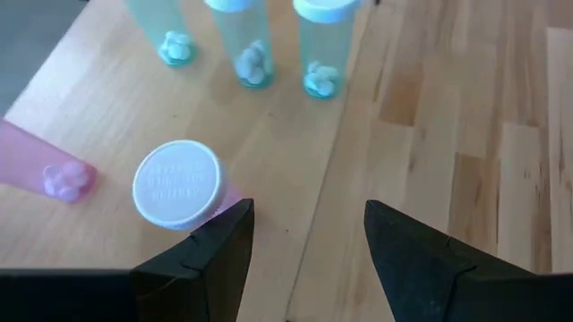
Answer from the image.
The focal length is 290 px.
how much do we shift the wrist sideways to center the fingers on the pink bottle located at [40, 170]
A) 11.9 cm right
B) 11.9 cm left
B
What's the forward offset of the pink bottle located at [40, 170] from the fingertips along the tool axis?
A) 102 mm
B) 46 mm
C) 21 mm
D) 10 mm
C
